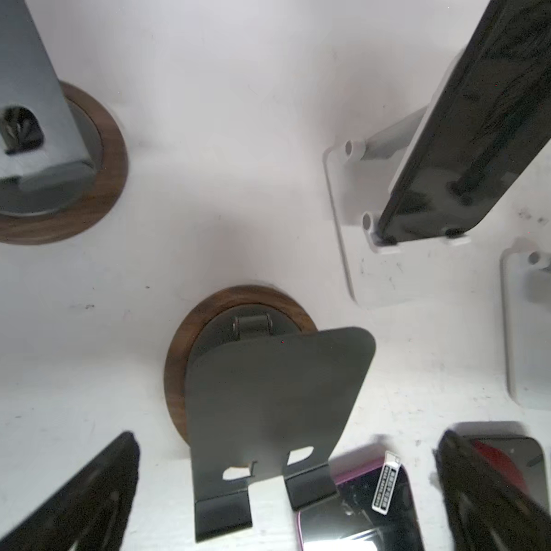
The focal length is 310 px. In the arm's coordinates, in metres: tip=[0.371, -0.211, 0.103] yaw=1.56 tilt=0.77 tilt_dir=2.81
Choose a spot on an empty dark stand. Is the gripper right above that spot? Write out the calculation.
Empty dark stand: pixel (267, 405)
Where the gripper would land: (267, 427)
Offset right in the image: about -0.002 m
Offset up in the image: about 0.009 m
Image right, in the arm's axes = (cos(yaw), sin(yaw)) = (cos(1.56), sin(1.56)) = (0.011, 1.000)
Image up, in the arm's axes = (-sin(yaw), cos(yaw)) = (-1.000, 0.011)
Move = offset right * image right + offset up * image up = -0.002 * (0.011, 1.000) + 0.009 * (-1.000, 0.011) = (-0.009, -0.002) m
Goal = tip + move = (0.371, -0.211) + (-0.009, -0.002) = (0.362, -0.213) m
Length of the move = sqrt((-0.009)^2 + (-0.002)^2) = 0.009 m
Lined up (within 0.02 m)? 0.009 < 0.02, so yes
